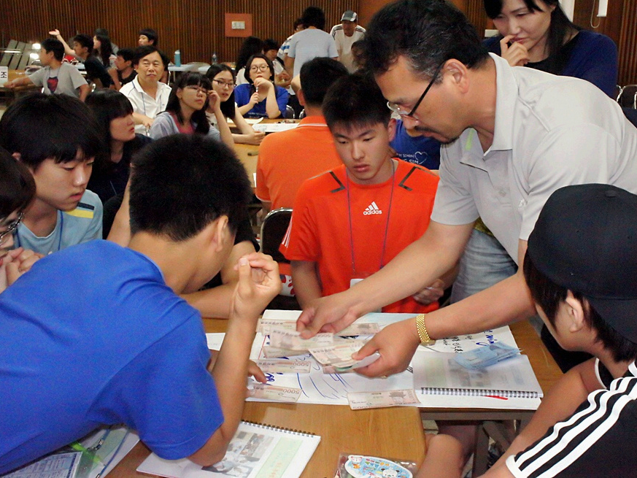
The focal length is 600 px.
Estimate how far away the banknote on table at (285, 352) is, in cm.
164.8
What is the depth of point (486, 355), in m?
1.599
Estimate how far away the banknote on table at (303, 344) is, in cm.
170.9
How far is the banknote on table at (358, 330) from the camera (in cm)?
178.0
